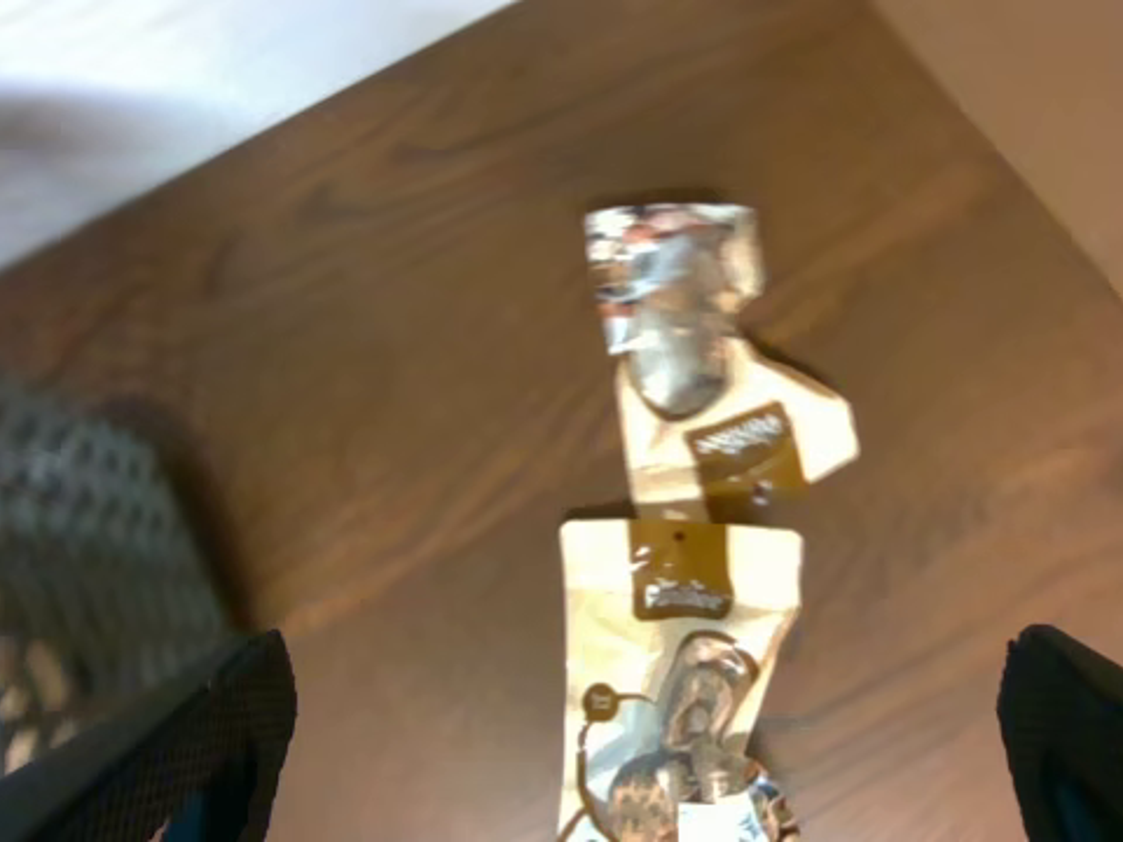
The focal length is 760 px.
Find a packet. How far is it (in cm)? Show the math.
Position in the image: (684, 588)
Edges: (568, 680), (769, 682)
Apparent span = sqrt((769 - 568)^2 + (682 - 680)^2) = 201 px
Physical span: about 13.0 cm
Depth = focal length * physical span / apparent span = 760 * 13.0 / 201 = 49.2 cm
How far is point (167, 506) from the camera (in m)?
0.50
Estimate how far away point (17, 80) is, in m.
0.44
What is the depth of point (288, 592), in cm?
50.3
